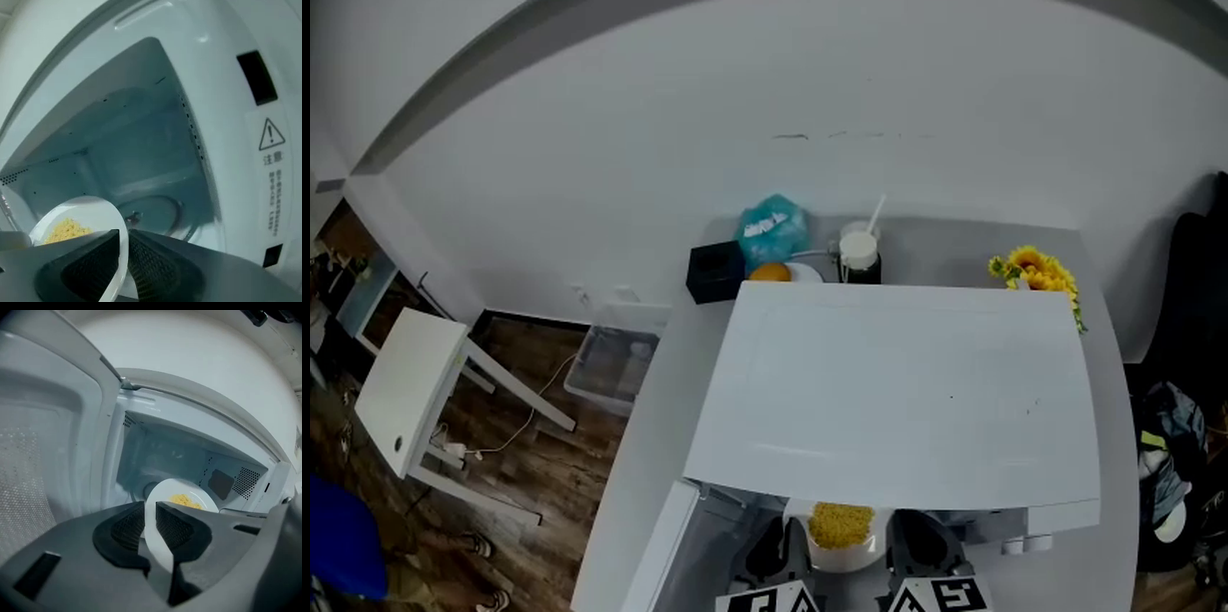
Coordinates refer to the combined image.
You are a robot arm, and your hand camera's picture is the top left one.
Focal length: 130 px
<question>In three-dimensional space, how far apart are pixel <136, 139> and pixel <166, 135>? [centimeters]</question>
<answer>Close to 7.6cm.</answer>
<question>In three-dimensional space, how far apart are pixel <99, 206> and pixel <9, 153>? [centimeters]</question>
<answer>Close to 12.0cm.</answer>
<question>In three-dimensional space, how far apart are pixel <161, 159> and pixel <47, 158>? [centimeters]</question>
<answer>Close to 27.1cm.</answer>
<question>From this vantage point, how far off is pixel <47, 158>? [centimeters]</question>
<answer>Pixel <47, 158> sits about 23.4cm away.</answer>
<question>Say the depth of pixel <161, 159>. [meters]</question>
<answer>0.338m or so.</answer>
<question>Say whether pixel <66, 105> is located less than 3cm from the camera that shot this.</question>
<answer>No</answer>
